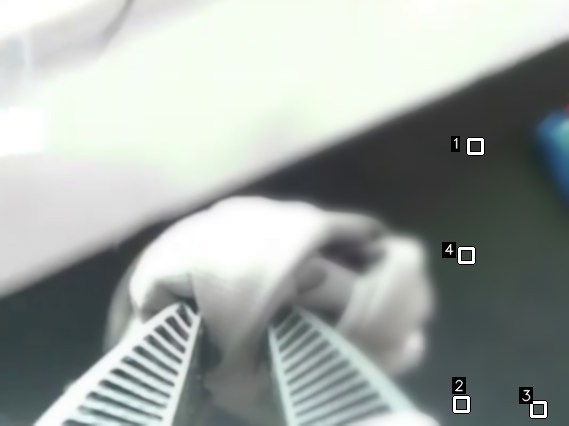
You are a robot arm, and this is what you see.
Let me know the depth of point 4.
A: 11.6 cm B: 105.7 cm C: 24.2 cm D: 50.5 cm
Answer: D: 50.5 cm
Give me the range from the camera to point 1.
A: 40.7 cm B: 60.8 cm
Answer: B: 60.8 cm
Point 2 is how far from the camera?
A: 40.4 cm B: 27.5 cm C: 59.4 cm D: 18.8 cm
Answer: A: 40.4 cm
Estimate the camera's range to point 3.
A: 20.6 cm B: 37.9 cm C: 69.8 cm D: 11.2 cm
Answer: B: 37.9 cm
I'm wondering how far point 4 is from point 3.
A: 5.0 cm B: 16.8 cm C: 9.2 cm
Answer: B: 16.8 cm
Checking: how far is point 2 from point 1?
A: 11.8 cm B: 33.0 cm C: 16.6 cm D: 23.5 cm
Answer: B: 33.0 cm
